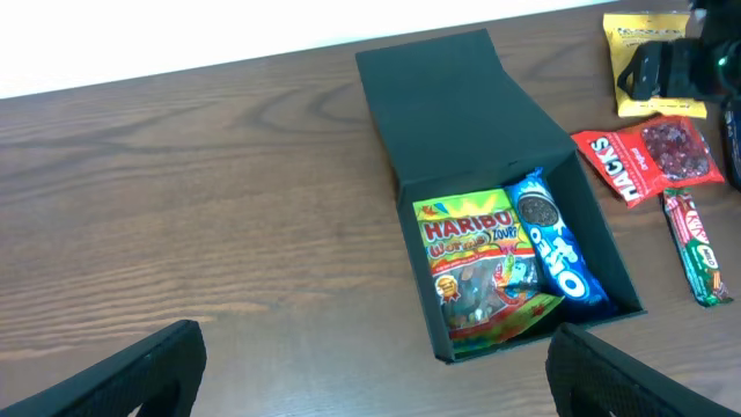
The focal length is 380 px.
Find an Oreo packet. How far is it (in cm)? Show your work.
Location: (572, 283)
Edges: (539, 259), (575, 240)
Apparent size = √((575 - 539)² + (259 - 240)²) = 41 px
Physical size ≈ 4.3 cm
Distance = focal length · physical size / apparent size = 380 · 4.3 / 41 = 39.9 cm
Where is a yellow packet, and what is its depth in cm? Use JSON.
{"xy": [631, 29], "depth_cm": 54.5}
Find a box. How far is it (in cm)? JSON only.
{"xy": [469, 134], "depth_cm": 43.7}
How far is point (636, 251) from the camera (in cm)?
45.6
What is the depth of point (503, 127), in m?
0.441
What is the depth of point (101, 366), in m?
0.067
